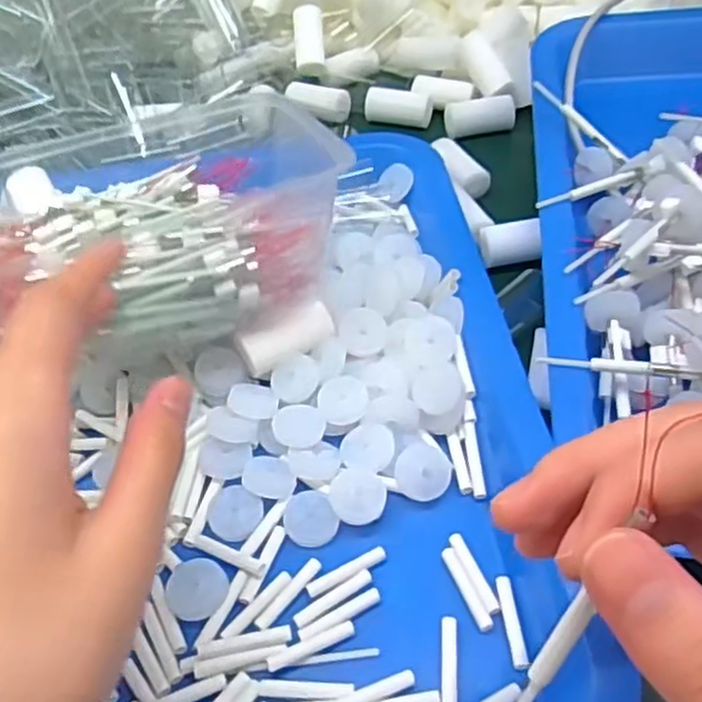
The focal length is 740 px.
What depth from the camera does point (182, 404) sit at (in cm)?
21.9

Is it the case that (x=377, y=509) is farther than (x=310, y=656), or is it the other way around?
(x=377, y=509)

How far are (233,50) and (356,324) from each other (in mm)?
290

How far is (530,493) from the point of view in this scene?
0.165m

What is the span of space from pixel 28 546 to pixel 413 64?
0.424 meters

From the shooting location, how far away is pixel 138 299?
0.282 metres

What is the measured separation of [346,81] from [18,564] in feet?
1.426

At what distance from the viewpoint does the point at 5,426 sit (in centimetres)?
17.1

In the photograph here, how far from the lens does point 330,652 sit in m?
0.242

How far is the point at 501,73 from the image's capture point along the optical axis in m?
0.455

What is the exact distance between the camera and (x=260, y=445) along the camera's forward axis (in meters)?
0.302

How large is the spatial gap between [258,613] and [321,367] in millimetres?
101

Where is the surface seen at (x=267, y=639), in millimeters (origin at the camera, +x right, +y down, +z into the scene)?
(-27, 95, 244)

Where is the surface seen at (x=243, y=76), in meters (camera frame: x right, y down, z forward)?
(-0.075, -0.192, 0.516)

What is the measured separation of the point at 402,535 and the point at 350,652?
4.6 centimetres

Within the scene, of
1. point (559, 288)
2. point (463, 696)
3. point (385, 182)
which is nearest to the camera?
point (463, 696)

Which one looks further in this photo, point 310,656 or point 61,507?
point 310,656

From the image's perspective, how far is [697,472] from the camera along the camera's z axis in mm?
140

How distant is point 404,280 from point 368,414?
0.226 feet

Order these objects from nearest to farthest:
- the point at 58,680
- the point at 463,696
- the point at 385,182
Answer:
the point at 58,680 → the point at 463,696 → the point at 385,182

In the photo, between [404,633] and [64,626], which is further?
[404,633]

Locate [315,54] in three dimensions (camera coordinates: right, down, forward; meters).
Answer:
(-0.024, -0.200, 0.499)

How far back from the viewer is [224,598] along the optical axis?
25.6 centimetres
